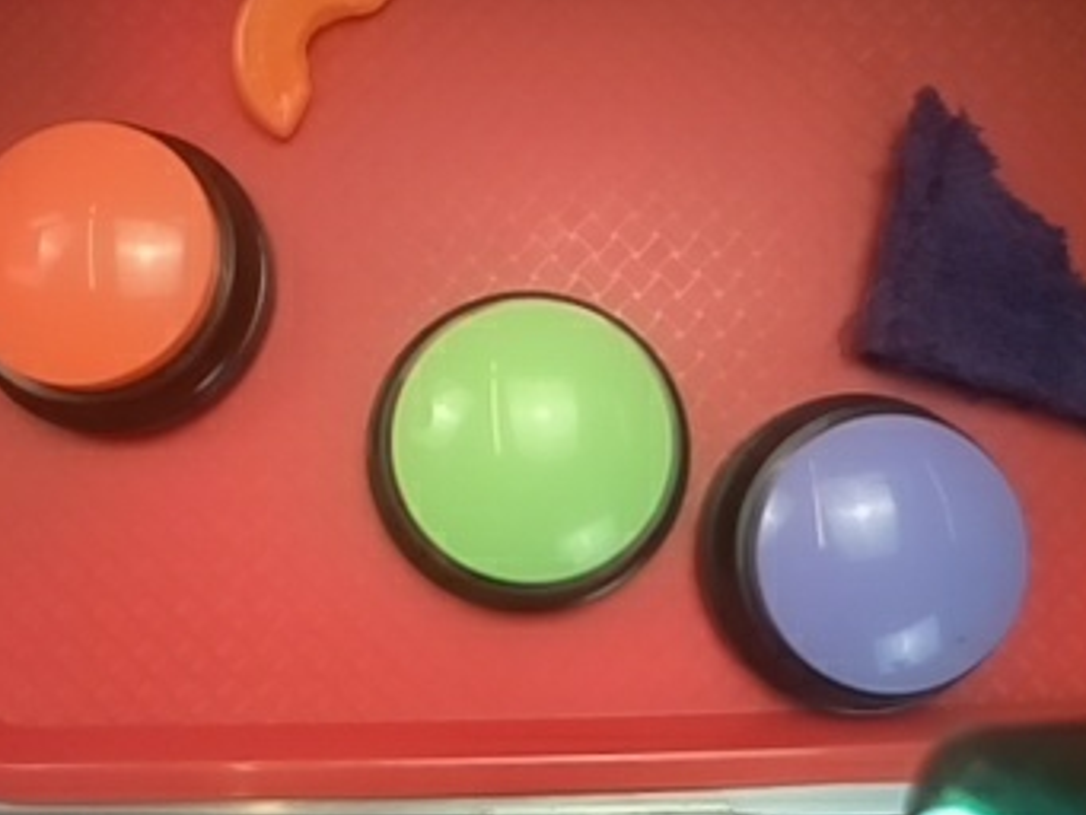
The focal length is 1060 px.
Q: Coming at the orange hook from the side opposite the green button at [530, 444]: is that the right or left in the camera image? Return JSON.
A: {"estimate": "left"}
Q: To line the orange button at [97, 259] up horizontally with the purple button at [886, 552] in the image, which way should it not slide, right or left? Return JSON.
A: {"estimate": "left"}
Q: If this photo were printed on thin paper and held up to a light, would the orange hook look to the left or right of the green button at [530, 444] when seen from the back? Return JSON.
A: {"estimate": "right"}
Q: Moving sideways, through which edge could the orange button at [97, 259] leave the frame only after the longer trip: right or left? Return JSON.
A: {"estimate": "right"}
Q: If this image were projected onto a see-through screen, is the purple button at [886, 552] on the left or right for viewers behind the screen? Return JSON.
A: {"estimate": "left"}
